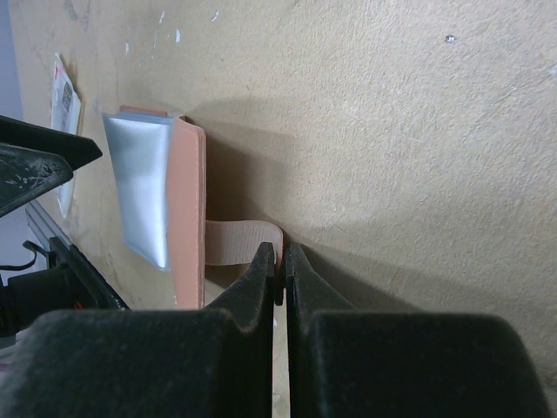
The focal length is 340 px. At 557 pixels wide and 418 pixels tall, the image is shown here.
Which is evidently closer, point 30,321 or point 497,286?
point 497,286

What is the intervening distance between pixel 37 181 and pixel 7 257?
600mm

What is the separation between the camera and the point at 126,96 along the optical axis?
0.822 ft

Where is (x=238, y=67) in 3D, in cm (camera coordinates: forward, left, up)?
(16.0, 2.1, 6.8)

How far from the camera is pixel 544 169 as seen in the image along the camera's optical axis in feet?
0.279

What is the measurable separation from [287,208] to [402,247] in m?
0.054

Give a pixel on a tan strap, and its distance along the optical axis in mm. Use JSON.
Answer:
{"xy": [239, 243], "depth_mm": 164}

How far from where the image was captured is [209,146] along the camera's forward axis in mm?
186

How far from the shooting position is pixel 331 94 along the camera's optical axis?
0.126 metres

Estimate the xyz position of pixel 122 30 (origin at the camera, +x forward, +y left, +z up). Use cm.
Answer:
(23.9, 11.5, 12.9)

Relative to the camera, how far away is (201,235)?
14.9 cm

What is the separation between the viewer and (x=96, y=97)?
0.970 ft

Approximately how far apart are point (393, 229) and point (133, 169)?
170 millimetres

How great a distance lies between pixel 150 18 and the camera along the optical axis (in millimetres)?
209

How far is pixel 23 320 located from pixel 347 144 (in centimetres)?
41.3

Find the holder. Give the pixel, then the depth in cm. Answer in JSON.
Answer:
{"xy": [187, 200], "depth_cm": 16.0}

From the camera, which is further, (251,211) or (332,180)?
(251,211)

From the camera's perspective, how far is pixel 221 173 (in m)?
0.183

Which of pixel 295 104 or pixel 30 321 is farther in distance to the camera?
pixel 30 321

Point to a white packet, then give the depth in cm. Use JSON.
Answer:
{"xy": [65, 104], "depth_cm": 34.1}
